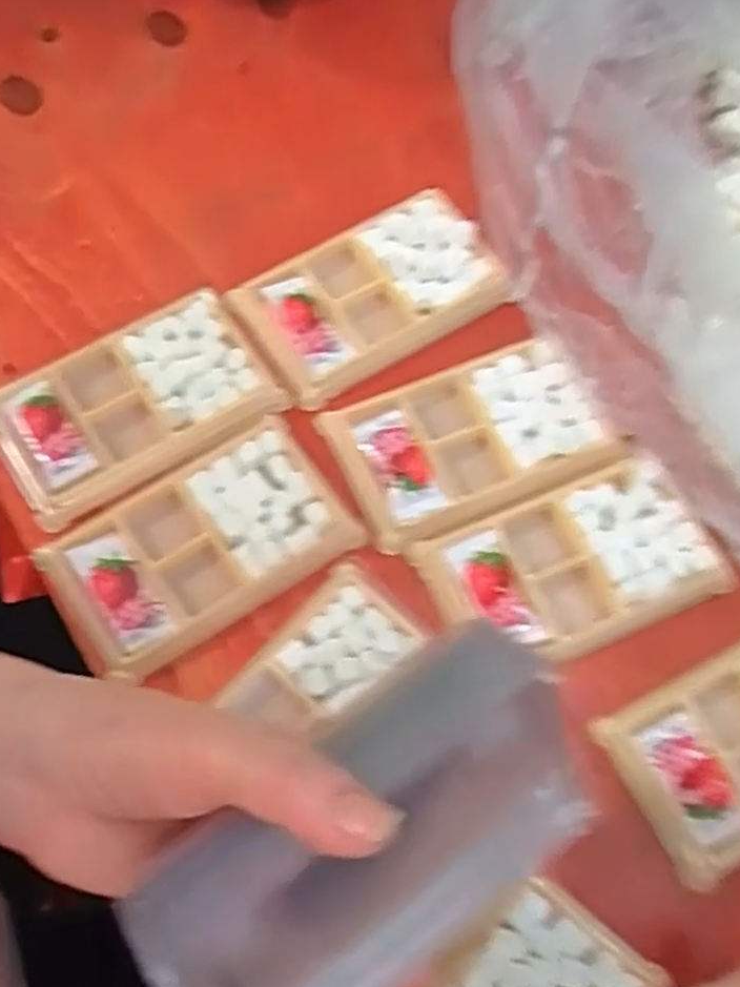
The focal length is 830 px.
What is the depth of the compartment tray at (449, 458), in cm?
41.7
